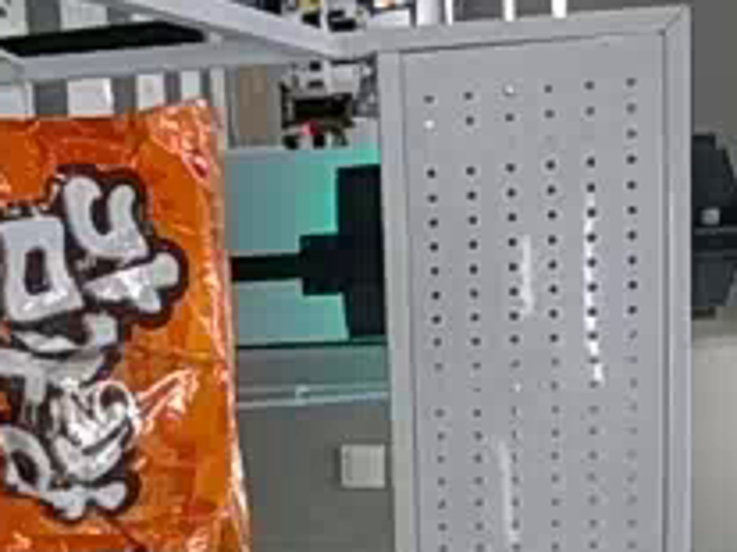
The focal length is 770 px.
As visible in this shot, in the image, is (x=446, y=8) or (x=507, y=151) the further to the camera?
(x=446, y=8)

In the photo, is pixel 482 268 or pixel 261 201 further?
pixel 261 201

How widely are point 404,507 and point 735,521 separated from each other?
196.6cm

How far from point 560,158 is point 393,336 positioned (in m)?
0.154

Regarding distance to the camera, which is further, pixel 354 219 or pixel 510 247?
pixel 354 219

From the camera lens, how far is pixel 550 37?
512 millimetres

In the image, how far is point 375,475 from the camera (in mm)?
2200

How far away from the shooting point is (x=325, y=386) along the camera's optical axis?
2195mm

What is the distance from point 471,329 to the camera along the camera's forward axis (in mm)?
524

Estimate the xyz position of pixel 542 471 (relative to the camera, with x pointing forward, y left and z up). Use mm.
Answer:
(530, -115, -132)

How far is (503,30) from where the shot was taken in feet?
1.679

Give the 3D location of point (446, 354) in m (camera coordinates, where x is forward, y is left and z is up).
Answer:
(0.525, -0.050, -0.053)

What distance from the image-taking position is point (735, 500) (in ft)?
7.133

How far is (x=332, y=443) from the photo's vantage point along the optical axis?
2.208 metres

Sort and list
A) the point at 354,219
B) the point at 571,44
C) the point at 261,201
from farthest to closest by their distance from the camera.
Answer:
the point at 261,201, the point at 354,219, the point at 571,44

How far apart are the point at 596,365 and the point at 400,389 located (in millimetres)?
127

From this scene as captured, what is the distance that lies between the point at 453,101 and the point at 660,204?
0.144m

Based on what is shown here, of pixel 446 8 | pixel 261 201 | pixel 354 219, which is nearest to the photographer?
pixel 354 219

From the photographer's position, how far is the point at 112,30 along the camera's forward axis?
1.635m

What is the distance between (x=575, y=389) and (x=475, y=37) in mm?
236

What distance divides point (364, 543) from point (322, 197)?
100.8 centimetres

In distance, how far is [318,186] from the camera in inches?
88.01

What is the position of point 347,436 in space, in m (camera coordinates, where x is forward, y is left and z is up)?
(2.206, 0.065, -0.461)
